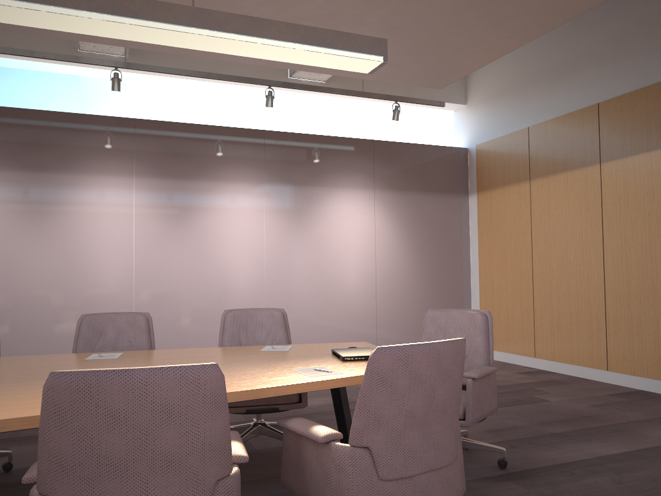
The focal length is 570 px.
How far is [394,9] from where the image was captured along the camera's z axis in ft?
13.5

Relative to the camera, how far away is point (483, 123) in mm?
8110

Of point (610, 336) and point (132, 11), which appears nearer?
point (132, 11)

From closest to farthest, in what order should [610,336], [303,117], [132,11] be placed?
1. [132,11]
2. [610,336]
3. [303,117]

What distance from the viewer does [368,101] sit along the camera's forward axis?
822 cm

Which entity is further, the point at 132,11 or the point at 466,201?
the point at 466,201

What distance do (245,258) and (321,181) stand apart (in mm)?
1439

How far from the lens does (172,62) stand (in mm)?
6852

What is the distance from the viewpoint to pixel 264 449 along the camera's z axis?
12.9 ft

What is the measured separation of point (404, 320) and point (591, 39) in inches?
162

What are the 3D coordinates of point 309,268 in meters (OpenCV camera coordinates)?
(-0.27, 0.27, 7.40)

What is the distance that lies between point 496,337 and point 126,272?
4.86 meters

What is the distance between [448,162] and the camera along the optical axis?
8.31m

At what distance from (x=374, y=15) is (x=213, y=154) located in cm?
333

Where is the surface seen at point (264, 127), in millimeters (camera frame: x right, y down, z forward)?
(-870, -1599, 7601)

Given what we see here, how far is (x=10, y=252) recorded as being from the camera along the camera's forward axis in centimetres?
609

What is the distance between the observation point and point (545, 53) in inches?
276

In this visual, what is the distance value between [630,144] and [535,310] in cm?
229

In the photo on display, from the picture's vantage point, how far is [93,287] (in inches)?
252

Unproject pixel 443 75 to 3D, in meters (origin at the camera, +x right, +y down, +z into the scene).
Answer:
(1.09, -1.66, 5.51)

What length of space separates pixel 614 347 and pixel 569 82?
305 cm

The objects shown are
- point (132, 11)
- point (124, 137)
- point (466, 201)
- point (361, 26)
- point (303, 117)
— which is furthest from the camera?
point (466, 201)
